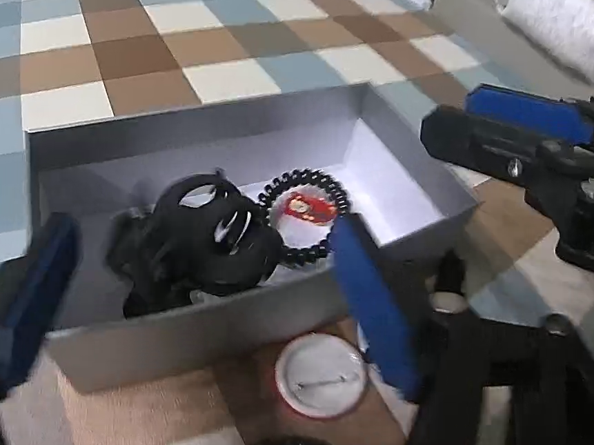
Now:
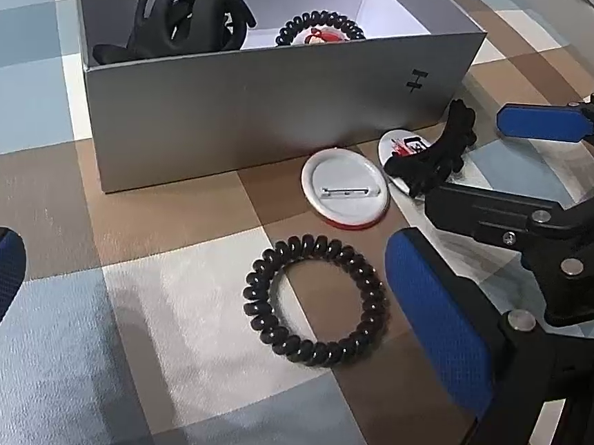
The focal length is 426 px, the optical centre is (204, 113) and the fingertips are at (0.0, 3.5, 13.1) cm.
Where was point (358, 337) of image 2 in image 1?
out of view
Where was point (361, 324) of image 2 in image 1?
out of view
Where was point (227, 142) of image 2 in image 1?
[199, 352]
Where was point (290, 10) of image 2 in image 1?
[271, 164]
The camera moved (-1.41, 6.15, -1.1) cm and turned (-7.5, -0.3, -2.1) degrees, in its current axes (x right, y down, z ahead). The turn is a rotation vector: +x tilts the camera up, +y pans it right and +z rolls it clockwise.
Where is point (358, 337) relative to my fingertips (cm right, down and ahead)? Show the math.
Match in image 1: out of view, so can't triangulate
Depth ≈ 12.4 cm
Right of the camera ≈ 5.2 cm
Down from the camera ≈ 7.6 cm
From the fingertips = (right, down, depth) - fingertips = (5.2, 7.6, 12.4) - (0.0, 3.5, 13.1) = (5.2, 4.1, -0.7) cm
Would closing now pinch that exact spot? no
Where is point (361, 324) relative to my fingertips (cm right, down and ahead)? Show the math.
Match in image 1: out of view, so can't triangulate
Depth ≈ 13.0 cm
Right of the camera ≈ 5.5 cm
Down from the camera ≈ 7.5 cm
From the fingertips = (right, down, depth) - fingertips = (5.5, 7.5, 13.0) - (0.0, 3.5, 13.1) = (5.5, 4.0, -0.1) cm
Would closing now pinch that exact spot? no
